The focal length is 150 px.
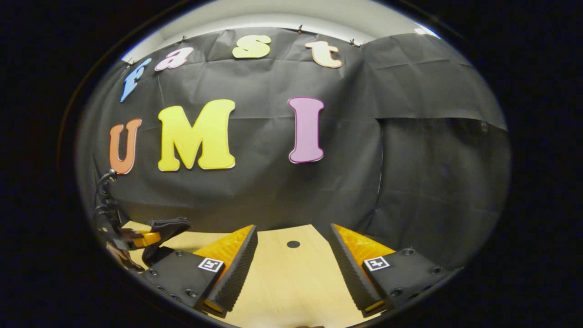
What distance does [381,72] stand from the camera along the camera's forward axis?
1.742 feet

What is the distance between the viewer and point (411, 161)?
1.778 feet

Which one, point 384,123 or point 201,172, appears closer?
point 201,172

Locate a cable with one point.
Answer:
(101, 180)

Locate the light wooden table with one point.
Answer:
[291, 283]

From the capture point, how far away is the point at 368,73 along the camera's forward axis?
0.604 m

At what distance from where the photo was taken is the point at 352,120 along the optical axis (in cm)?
64.2

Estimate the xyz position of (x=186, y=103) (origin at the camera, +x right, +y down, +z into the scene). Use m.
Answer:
(-0.439, -0.305, 0.437)

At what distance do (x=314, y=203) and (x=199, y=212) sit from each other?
52.0cm

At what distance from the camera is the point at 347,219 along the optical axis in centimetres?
70.0

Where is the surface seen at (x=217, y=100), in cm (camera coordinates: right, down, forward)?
(-29.7, -30.5, 47.5)

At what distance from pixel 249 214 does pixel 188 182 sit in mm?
295

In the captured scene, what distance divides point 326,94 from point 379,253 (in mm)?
686

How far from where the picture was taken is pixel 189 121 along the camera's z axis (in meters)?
0.452

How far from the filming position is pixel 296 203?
63.1 cm

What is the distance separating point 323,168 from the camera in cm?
63.5

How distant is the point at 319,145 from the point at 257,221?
460mm

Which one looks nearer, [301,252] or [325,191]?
[301,252]
